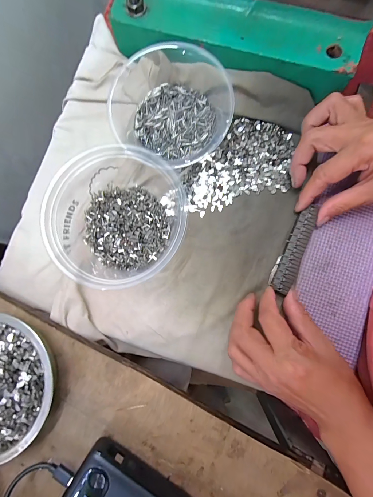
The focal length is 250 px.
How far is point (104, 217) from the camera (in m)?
0.232
